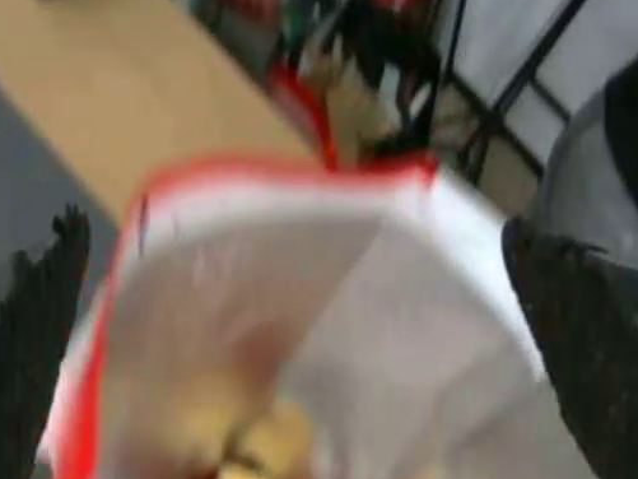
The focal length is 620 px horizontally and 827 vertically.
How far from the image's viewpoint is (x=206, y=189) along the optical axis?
0.780ft

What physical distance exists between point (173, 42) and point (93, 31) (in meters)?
0.097

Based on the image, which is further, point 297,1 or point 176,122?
point 297,1

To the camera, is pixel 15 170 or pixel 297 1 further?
pixel 297 1

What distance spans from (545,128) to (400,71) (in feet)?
2.916

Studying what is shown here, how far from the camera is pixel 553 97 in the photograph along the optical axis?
2.676 metres

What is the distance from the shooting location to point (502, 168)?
2.631 meters

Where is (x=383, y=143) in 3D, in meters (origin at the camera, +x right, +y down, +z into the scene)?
(0.208, -0.239, 2.099)

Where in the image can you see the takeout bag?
(405,300)

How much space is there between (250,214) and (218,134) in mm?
453

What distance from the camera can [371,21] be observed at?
2153 mm

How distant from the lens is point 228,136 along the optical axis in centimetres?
69.6

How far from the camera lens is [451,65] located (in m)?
2.584

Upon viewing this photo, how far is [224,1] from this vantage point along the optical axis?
0.994 m

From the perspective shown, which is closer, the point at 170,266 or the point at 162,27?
the point at 170,266

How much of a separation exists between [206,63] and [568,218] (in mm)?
508

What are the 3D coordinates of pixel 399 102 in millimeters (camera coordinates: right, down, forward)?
(266, -350, 2161)

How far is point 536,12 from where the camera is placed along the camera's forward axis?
2.651 m
